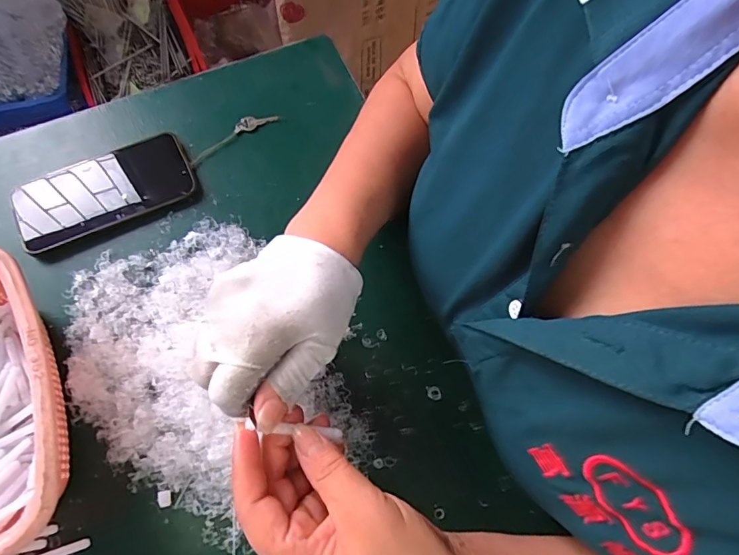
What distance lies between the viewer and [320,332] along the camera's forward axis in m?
0.264

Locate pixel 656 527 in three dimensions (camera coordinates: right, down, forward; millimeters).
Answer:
(125, 110, 216)

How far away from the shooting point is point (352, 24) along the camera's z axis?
2.815ft

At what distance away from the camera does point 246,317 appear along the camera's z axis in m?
0.256

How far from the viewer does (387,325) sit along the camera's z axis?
0.395 meters

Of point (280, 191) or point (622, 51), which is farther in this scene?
point (280, 191)

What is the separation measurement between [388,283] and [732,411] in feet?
0.865

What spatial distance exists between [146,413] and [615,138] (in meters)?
0.341

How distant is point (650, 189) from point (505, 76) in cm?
10.1

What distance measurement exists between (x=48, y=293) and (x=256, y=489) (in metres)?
0.278

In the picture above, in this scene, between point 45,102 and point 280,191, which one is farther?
point 45,102

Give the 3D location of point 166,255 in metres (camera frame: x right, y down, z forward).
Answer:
(-0.183, -0.019, 0.390)

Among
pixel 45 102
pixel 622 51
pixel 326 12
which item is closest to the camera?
pixel 622 51

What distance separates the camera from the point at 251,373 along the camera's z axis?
0.813ft

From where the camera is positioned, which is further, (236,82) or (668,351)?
(236,82)

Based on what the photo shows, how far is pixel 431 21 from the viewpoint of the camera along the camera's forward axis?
32.4cm

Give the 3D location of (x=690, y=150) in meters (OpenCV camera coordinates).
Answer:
(0.113, -0.045, 0.174)

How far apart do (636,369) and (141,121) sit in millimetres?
451

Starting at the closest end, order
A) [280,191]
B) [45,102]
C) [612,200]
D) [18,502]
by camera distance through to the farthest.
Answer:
1. [612,200]
2. [18,502]
3. [280,191]
4. [45,102]

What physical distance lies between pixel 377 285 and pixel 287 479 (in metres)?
0.186

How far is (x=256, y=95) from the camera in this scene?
1.485 feet

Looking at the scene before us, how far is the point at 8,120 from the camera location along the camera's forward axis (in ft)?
3.362

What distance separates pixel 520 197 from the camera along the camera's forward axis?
0.235 metres
